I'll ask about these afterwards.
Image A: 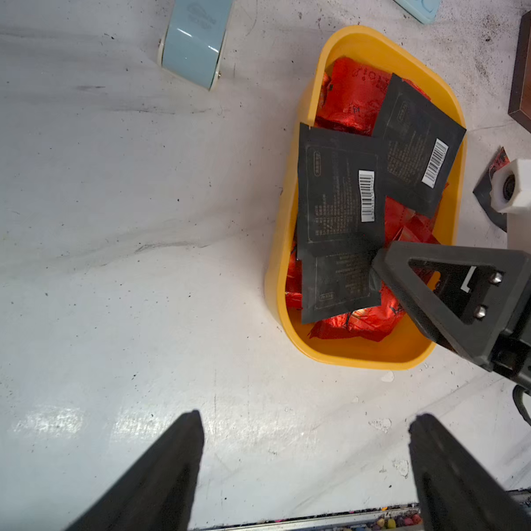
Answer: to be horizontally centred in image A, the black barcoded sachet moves left.
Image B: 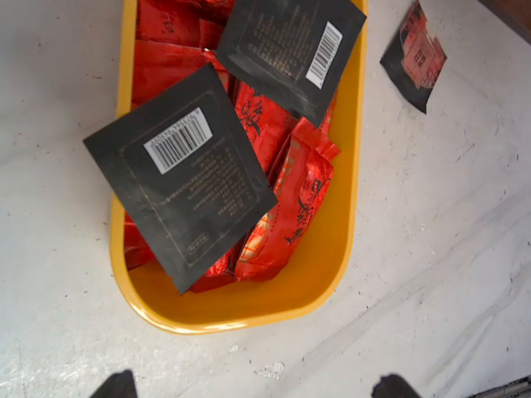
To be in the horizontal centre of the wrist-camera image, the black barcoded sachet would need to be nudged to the right.
